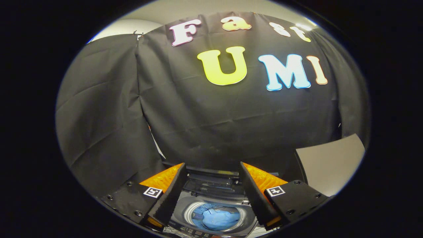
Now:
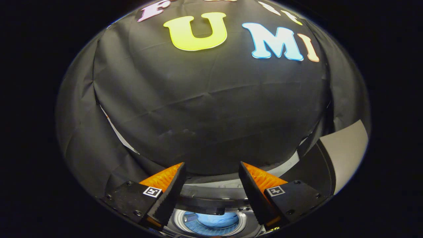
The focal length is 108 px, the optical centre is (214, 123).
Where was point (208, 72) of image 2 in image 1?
[233, 103]
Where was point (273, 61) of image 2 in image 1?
[283, 92]
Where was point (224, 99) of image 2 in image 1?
[245, 125]
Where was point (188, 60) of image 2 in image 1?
[218, 93]
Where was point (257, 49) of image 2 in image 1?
[271, 83]
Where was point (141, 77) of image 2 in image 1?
[181, 102]
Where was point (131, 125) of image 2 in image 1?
[168, 137]
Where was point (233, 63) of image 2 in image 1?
[252, 96]
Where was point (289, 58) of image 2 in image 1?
[298, 87]
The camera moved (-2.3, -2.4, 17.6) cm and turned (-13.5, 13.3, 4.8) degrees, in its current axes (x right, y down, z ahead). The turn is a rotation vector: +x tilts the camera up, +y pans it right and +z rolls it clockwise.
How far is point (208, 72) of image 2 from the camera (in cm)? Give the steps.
Same point in image 1: (233, 103)
Lens distortion: too large to triangulate
Depth ~ 49.9 cm
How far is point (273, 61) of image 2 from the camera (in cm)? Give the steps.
Same point in image 1: (283, 92)
Lens distortion: too large to triangulate
Depth ~ 45.0 cm
